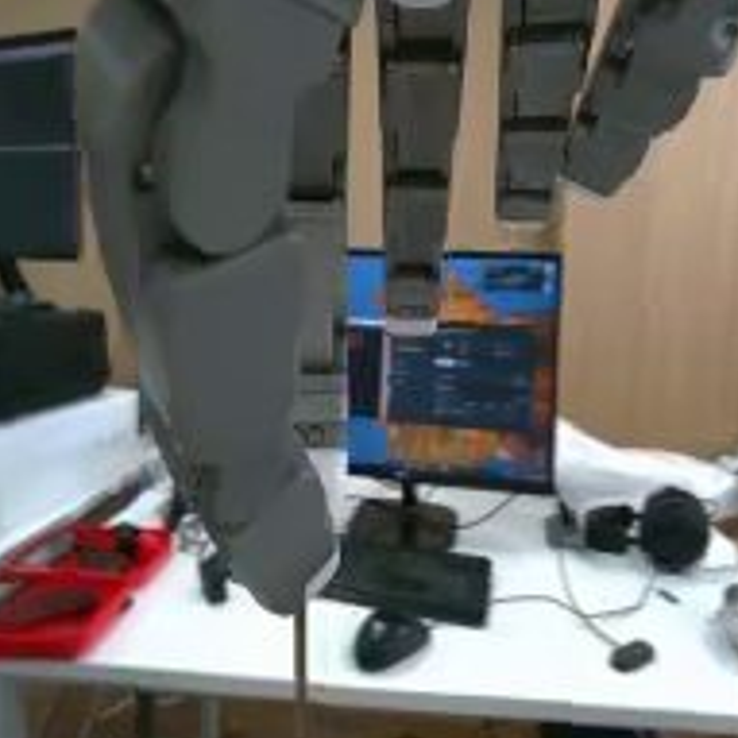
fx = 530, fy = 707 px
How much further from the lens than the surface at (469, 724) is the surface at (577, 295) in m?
Approximately 0.57m.
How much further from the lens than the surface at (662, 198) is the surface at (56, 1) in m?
Approximately 0.37m.
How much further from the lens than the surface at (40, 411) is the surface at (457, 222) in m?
Approximately 1.58m.
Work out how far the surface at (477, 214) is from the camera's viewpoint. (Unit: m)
Maybe 2.60m.
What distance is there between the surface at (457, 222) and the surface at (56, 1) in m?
They're about 2.17m apart.
